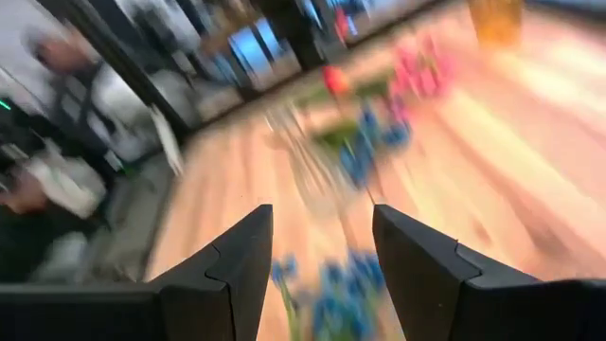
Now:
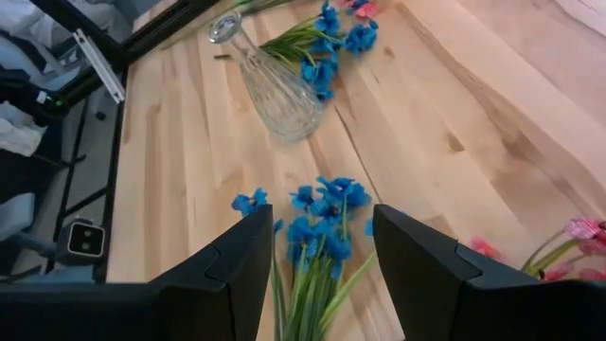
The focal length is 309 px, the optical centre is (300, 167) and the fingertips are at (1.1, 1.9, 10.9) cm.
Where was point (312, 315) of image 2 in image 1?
out of view
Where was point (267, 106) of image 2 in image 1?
[307, 183]
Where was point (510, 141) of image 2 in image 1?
[540, 239]
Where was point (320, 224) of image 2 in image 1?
[345, 292]
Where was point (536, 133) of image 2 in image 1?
[565, 230]
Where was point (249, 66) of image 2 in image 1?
[296, 150]
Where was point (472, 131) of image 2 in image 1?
[501, 225]
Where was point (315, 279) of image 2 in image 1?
out of view
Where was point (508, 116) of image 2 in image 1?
[538, 213]
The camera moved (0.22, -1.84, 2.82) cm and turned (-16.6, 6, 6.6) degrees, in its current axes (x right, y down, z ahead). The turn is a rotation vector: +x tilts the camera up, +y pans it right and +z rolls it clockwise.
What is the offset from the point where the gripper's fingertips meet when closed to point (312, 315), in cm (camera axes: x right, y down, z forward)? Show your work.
Match in image 1: out of view, so can't triangulate
Depth ~ 24.5 cm
Right of the camera = (x - centre x) * depth / focal length = (312 - 300) * 24.5 / 309 = 1.0 cm
Down from the camera = (y - centre y) * depth / focal length = (315 - 167) * 24.5 / 309 = 11.7 cm
From the fingertips = (right, down, depth) - fingertips = (1.0, 11.7, 24.5) - (1.1, 1.9, 10.9) = (-0.1, 9.8, 13.6) cm
Would the fingertips close on that exact spot? no
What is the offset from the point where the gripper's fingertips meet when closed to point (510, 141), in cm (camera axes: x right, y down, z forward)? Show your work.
Match in image 1: (540, 239)
Lens distortion: small
With the camera's turn undone = (540, 239) rotated by (16.6, -6, -6.6) degrees = (491, 123)
Parallax in x = 491 - 510 = -19 px
Pixels from centre = 491 - 300 = 191 px
Depth = (focal length * move right - pixels from centre * move ahead) / parallax = (309 * 0.22 - 191 * 2.82) / (-19) = (67.98 - 538.62) / (-19) = -470.64 / (-19) = 24.8 cm
Right of the camera ~ 17.1 cm
Down from the camera ~ -2.1 cm
From the fingertips = (right, down, depth) - fingertips = (17.1, -2.1, 24.8) - (1.1, 1.9, 10.9) = (16.0, -4.0, 13.9) cm
Would the fingertips close on that exact spot? no
